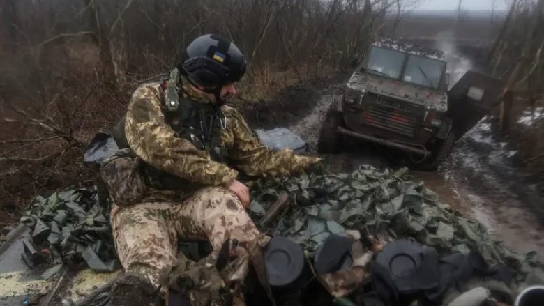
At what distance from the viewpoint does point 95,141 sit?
4105 mm

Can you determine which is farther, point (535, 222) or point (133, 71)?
point (133, 71)

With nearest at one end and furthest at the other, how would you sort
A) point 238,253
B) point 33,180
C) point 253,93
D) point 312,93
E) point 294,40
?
point 238,253, point 33,180, point 253,93, point 312,93, point 294,40

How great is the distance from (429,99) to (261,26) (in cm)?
882

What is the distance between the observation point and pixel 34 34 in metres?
20.6

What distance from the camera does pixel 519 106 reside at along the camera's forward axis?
34.5ft

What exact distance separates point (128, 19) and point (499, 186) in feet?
51.9

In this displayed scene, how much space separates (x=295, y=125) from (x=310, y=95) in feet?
8.51

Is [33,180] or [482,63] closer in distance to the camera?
[33,180]

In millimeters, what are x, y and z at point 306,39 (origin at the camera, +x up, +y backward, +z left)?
(4442, -17125, -1349)

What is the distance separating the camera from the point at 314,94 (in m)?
12.5

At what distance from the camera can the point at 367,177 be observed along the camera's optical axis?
354cm

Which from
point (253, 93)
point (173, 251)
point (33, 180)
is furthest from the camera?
point (253, 93)

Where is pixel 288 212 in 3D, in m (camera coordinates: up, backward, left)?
(-0.42, -3.14, -0.12)

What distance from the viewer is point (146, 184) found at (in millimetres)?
2766

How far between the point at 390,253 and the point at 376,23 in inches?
947

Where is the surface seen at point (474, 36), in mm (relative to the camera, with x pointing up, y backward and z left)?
(11927, -44875, -20747)

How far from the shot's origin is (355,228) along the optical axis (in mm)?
2826

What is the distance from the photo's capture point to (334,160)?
7.54 m

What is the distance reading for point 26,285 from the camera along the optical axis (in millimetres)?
2891

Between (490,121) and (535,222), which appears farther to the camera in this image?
(490,121)

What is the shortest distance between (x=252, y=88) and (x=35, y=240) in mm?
8025

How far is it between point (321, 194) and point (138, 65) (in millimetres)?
10250
